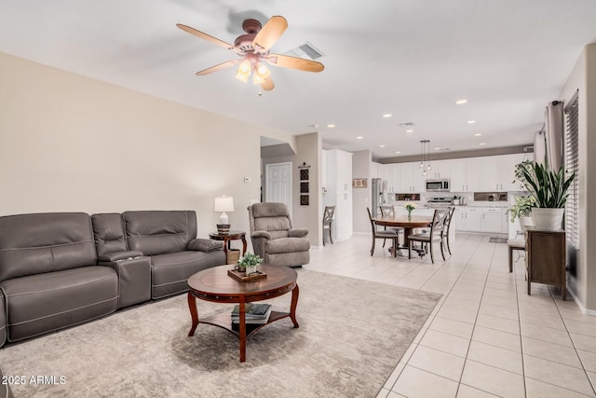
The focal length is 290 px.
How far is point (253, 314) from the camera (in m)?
2.449
